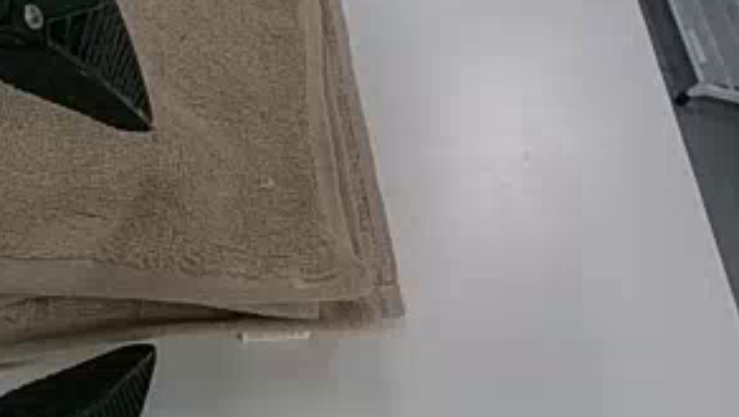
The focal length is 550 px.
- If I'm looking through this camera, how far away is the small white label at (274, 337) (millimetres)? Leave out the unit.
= 213
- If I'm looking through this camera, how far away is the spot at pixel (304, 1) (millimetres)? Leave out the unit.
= 279
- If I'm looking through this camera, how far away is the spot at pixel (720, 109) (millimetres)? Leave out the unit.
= 1861
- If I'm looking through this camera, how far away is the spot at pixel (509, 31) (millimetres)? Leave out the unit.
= 353
